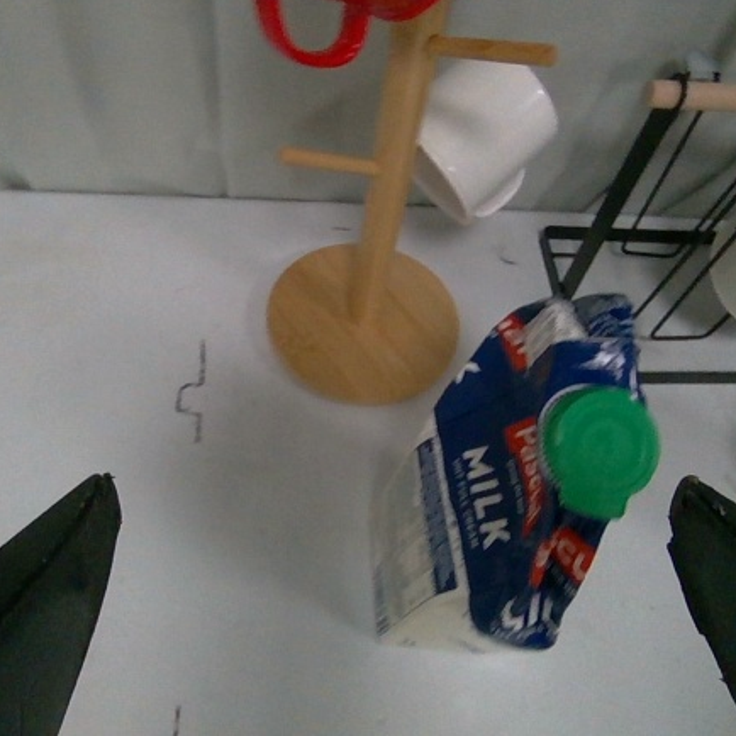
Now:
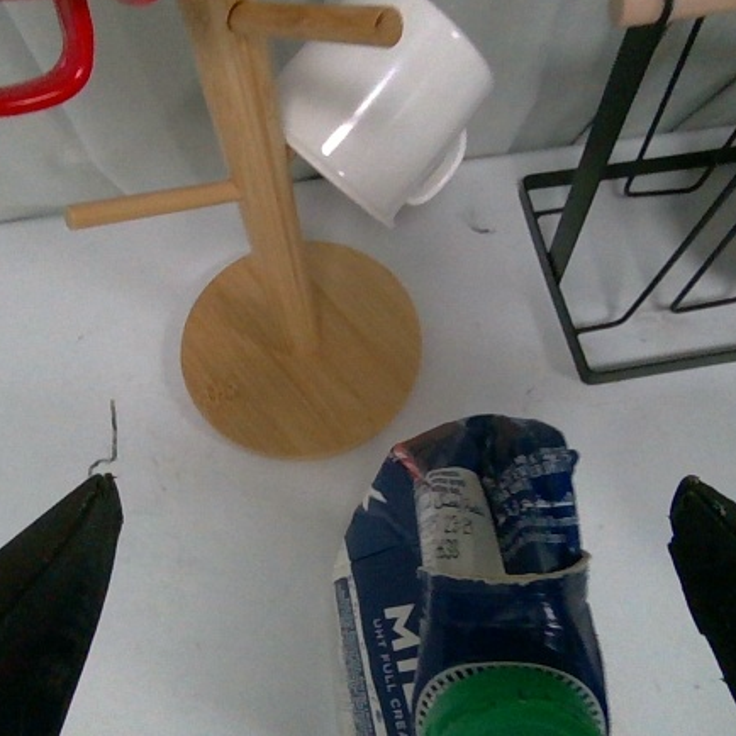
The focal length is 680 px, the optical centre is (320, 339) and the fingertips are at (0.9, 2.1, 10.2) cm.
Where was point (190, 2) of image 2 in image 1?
[406, 29]
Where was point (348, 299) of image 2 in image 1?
[404, 292]
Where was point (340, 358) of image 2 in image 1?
[395, 333]
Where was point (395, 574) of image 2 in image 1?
[477, 428]
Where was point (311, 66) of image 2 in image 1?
[444, 95]
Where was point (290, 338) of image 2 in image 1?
[364, 307]
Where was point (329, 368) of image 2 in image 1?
[386, 339]
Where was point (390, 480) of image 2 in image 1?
[486, 353]
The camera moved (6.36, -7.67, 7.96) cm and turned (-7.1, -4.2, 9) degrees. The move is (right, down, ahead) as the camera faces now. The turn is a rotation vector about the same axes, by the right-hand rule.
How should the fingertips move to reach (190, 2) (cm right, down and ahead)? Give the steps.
Same point in image 1: (406, 29)
Lens distortion: small
Without the rotation = (406, 29) rotated by (7.1, 4.2, -9) degrees = (404, -98)
Parallax in x = 404 - 190 = 214 px
Pixels from centre = 404 - 320 = 84 px
Depth = (focal length * move right - pixels from centre * move ahead) / parallax = (680 * 6.36 - 84 * 7.96) / 214 = (4324.8 - 668.64) / 214 = 3656.16 / 214 = 17.1 cm
Right of the camera = (x - centre x) * depth / focal length = (190 - 320) * 17.1 / 680 = -3.3 cm
Down from the camera = (y - centre y) * depth / focal length = (2 - 339) * 17.1 / 680 = -8.5 cm
From the fingertips = (right, down, depth) - fingertips = (-3.3, -8.5, 17.1) - (0.9, 2.1, 10.2) = (-4.2, -10.6, 6.9) cm
Is that point where the fingertips would close? no
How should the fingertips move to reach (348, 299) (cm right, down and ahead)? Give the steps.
Same point in image 1: (404, 292)
Lens distortion: small
Without the rotation = (404, 292) rotated by (7.1, 4.2, -9) degrees = (442, 188)
Parallax in y = 188 - 299 = -111 px
Pixels from centre = 188 - 339 = -151 px
Depth = (focal length * move down - pixels from centre * move ahead) / parallax = (680 * (-7.67) - (-151) * 7.96) / (-111) = (-5215.6 - (-1201.96)) / (-111) = -4013.64 / (-111) = 36.2 cm
Right of the camera = (x - centre x) * depth / focal length = (348 - 320) * 36.2 / 680 = 1.5 cm
Down from the camera = (y - centre y) * depth / focal length = (299 - 339) * 36.2 / 680 = -2.1 cm
From the fingertips = (right, down, depth) - fingertips = (1.5, -2.1, 36.2) - (0.9, 2.1, 10.2) = (0.6, -4.2, 26.0) cm
Is that point where the fingertips would close? no
